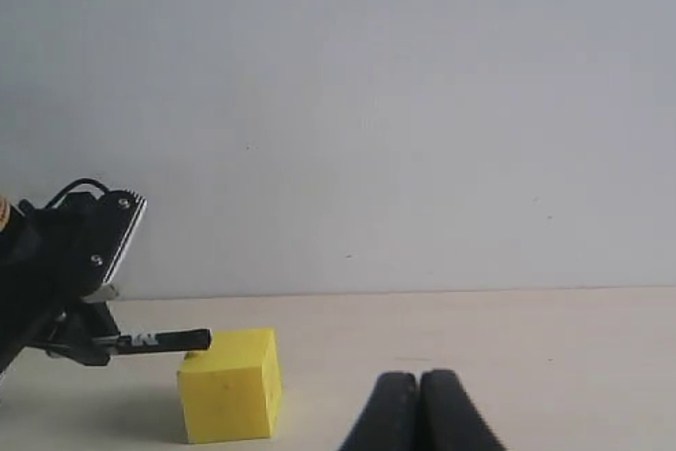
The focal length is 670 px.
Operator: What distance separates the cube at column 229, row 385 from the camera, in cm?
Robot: around 45.0 cm
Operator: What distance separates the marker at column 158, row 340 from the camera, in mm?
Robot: around 456 mm
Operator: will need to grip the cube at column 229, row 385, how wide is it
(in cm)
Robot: around 7.2 cm
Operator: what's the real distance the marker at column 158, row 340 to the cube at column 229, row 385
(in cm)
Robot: around 5.8 cm
